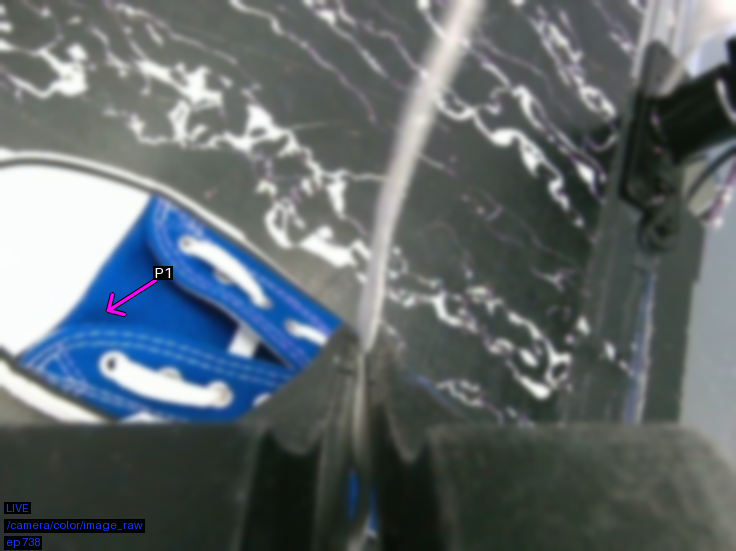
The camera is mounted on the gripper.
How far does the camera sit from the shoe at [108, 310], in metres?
Roughly 0.16 m.

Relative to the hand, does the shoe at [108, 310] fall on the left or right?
Going by the photo, left.

